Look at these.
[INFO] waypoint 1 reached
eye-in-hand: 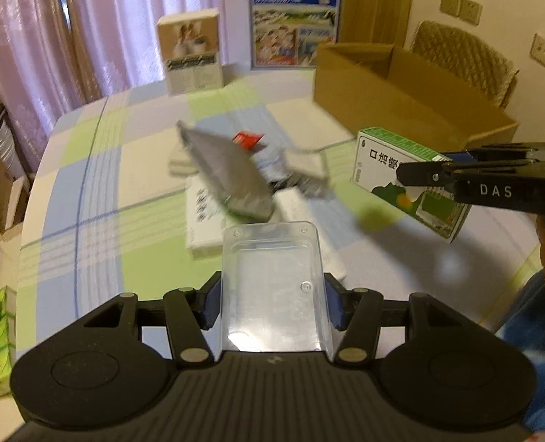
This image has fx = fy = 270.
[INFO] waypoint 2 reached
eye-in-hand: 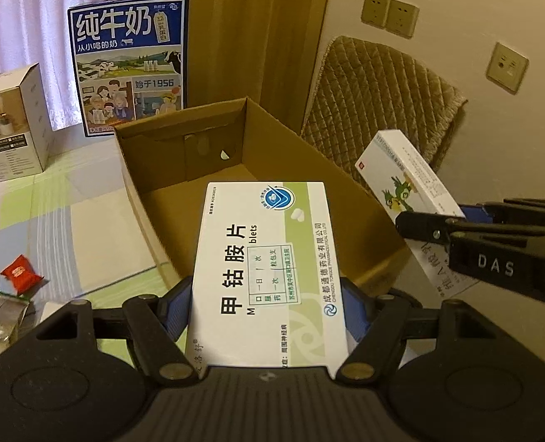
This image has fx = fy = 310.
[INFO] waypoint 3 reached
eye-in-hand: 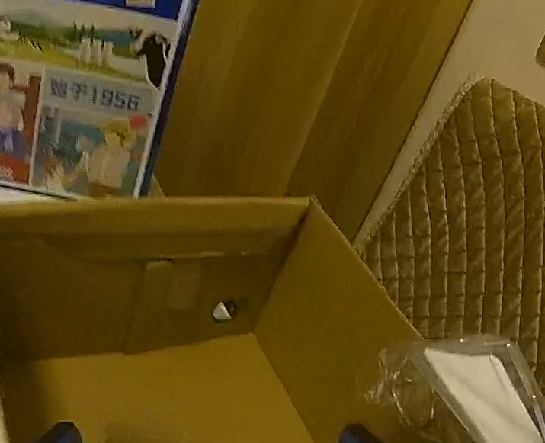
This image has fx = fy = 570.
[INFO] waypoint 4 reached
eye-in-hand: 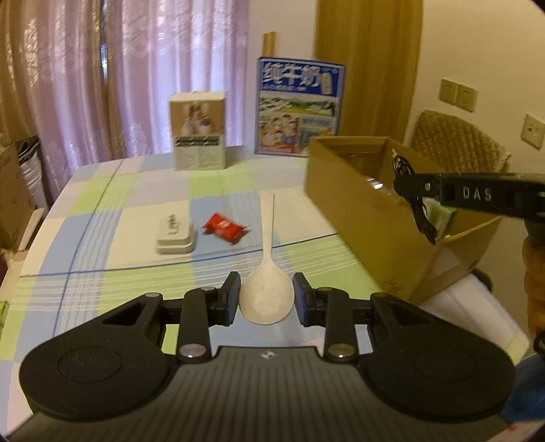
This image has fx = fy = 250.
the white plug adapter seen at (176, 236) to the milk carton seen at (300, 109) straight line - 46.5 cm.
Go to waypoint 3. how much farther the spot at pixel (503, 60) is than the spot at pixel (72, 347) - 39.6 cm.
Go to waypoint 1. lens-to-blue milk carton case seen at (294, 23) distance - 53.2 cm.
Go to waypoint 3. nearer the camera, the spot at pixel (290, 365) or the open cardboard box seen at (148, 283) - The open cardboard box seen at (148, 283).
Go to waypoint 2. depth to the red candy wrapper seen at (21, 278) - 29.8 cm.
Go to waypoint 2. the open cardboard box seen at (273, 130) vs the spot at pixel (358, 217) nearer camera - The spot at pixel (358, 217).
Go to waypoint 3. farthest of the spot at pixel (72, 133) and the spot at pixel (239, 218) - The spot at pixel (72, 133).
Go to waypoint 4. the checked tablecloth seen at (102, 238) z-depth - 39.0 cm.
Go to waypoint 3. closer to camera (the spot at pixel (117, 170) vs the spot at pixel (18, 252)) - The spot at pixel (18, 252).
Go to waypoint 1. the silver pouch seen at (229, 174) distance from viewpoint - 27.7 cm.
